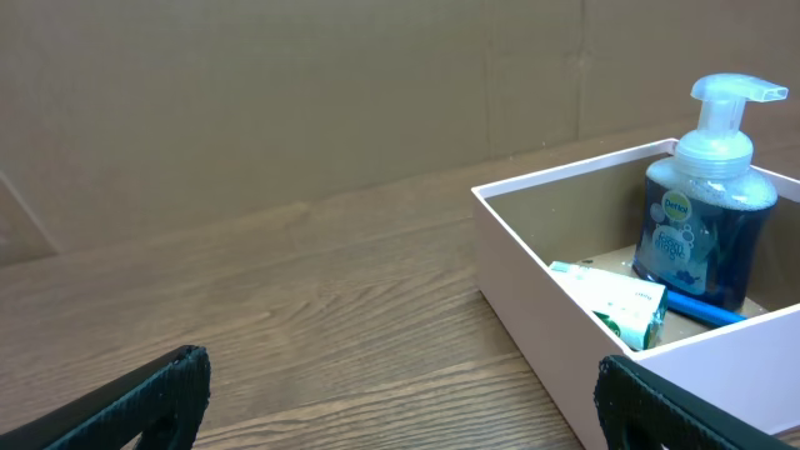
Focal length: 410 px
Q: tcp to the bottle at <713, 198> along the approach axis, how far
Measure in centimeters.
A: 17.8 centimeters
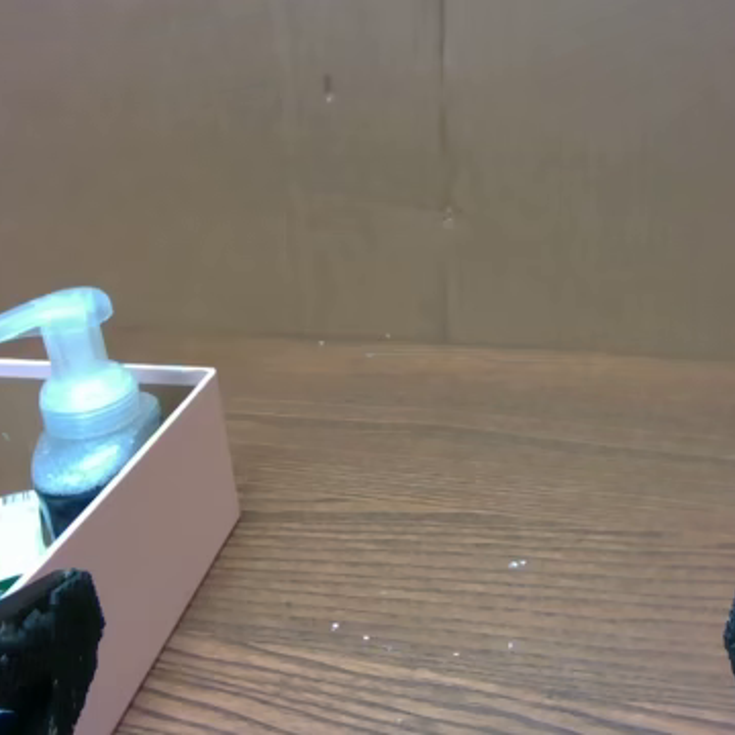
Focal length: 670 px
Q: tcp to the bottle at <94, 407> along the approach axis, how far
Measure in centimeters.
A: 19.1 centimeters
